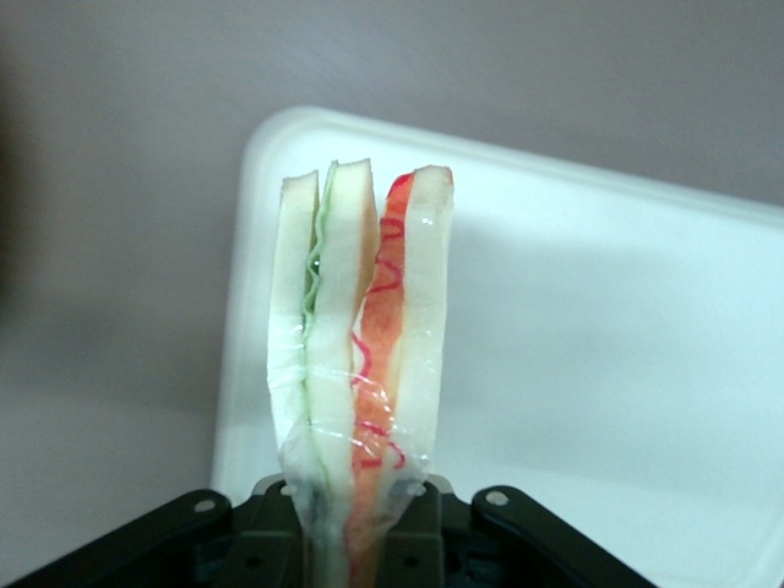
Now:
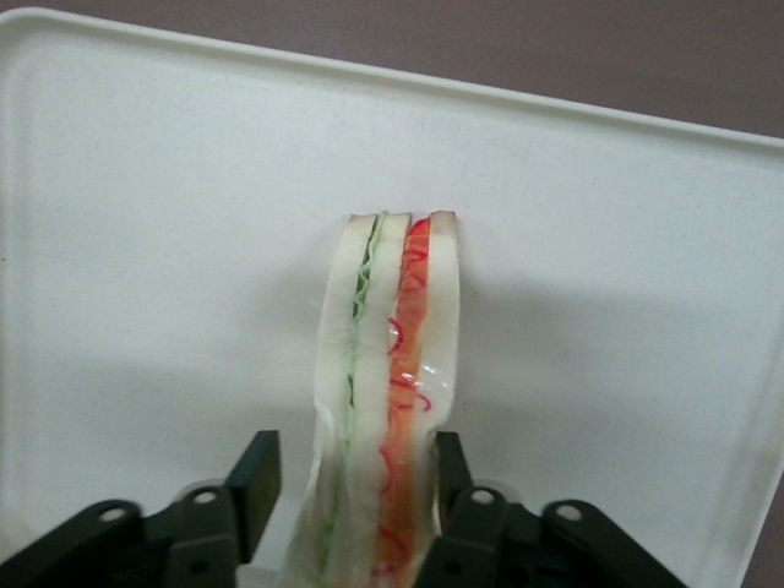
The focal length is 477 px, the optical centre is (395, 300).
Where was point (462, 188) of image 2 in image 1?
[633, 263]
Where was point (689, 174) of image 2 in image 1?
out of view
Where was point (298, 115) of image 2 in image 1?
[514, 202]
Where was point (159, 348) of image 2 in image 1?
hidden
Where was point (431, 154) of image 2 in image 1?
[613, 237]
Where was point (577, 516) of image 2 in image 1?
on the gripper
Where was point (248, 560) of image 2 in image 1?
on the gripper
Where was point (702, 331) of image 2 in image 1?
out of view
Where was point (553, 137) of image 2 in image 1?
[709, 227]
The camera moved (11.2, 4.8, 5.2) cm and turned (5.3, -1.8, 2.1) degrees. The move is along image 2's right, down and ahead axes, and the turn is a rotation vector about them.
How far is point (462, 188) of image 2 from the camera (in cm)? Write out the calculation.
Same point in image 1: (633, 263)
Lens distortion: small
With the camera's turn undone = (633, 263) rotated by (-5.3, 1.8, -2.1) degrees = (650, 298)
Disparity in x = 650 − 462 = 188 px
Pixels from centre = 650 − 395 = 255 px
Depth = (focal length × move right − pixels from centre × move ahead) / disparity = (477 × 11.2 − 255 × 5.2) / 188 = (5342.4 − 1326) / 188 = 4016.4 / 188 = 21.4 cm
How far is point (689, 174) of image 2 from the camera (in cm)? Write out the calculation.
Same point in image 1: out of view, so can't triangulate
Depth by eye ≈ 21.0 cm
